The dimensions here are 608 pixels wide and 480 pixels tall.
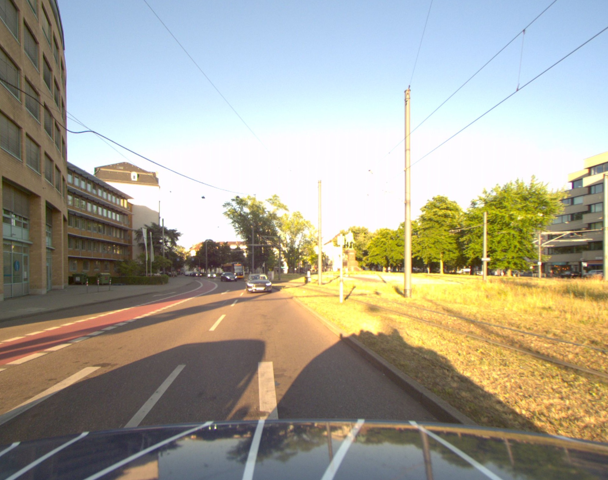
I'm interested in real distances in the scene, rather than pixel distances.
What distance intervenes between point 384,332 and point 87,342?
7454mm

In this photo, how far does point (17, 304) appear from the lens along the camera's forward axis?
12790 mm

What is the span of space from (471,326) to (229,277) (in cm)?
3951

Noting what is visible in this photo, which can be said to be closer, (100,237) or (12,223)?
(12,223)

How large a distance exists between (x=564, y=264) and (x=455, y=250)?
148 feet

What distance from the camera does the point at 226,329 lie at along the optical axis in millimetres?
8170

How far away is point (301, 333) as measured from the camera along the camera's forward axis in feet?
25.0

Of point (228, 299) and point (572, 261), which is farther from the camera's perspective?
point (572, 261)

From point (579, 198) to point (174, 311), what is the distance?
101 m

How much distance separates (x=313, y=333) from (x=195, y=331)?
3.37 metres

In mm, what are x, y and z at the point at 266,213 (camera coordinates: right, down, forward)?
(-9603, -6137, 70556)

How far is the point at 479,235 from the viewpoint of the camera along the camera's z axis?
56708 mm

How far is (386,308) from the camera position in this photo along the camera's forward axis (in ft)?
43.1

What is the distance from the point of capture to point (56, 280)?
22053mm

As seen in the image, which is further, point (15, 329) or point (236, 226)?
point (236, 226)

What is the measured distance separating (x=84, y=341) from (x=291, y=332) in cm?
542

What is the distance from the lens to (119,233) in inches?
2008

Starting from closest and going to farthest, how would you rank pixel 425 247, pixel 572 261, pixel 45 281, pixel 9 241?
pixel 9 241
pixel 45 281
pixel 425 247
pixel 572 261

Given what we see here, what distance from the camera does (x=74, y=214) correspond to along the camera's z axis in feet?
124

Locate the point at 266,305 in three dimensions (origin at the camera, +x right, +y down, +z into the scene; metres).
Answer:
(-1.91, 3.20, 14.07)

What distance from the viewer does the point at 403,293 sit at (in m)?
20.6

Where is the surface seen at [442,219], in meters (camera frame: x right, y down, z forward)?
(25.83, -3.59, 61.89)

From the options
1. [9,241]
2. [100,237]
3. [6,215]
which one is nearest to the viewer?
[9,241]
